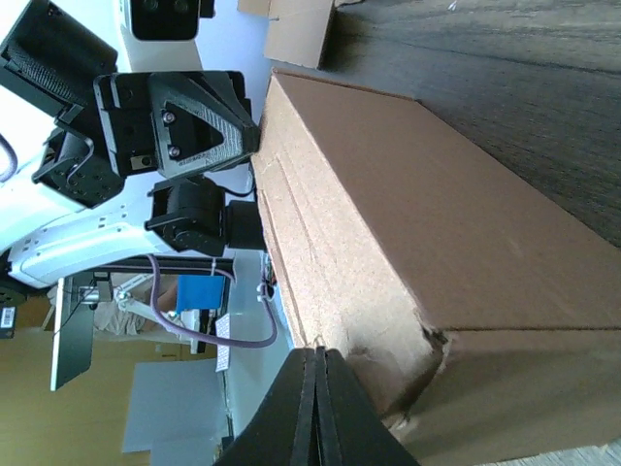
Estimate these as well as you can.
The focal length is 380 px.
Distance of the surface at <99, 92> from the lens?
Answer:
0.228 m.
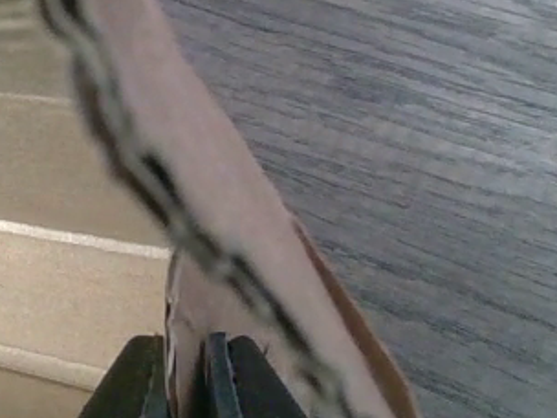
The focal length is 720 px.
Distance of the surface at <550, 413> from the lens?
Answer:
0.179 m.
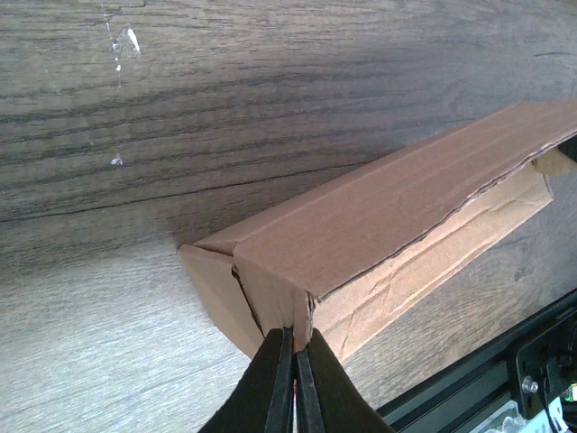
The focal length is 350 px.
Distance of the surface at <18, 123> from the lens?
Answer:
0.159 m.
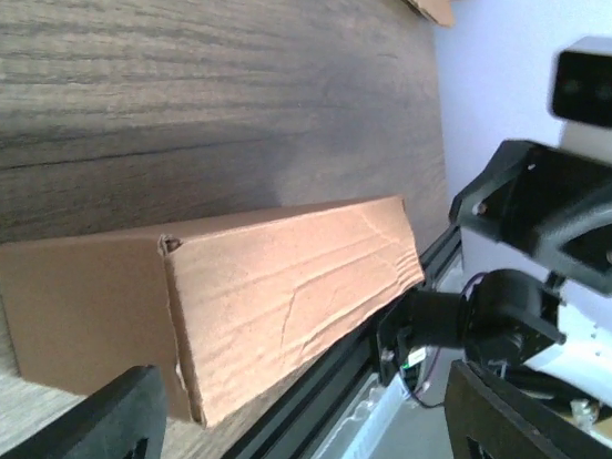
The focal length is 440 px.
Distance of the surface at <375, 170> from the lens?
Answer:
0.453 m.
